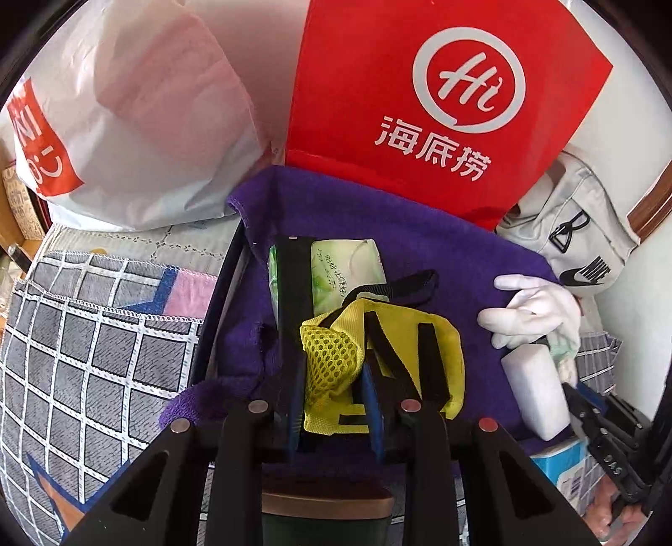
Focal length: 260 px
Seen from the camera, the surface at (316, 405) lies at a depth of 0.103 meters.
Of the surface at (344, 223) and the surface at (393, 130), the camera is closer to the surface at (393, 130).
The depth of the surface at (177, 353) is 0.143 meters.
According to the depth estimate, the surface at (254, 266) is 0.173 meters from the camera.
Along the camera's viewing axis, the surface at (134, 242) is 0.165 meters out.
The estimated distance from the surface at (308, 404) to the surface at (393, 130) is 0.182 meters.
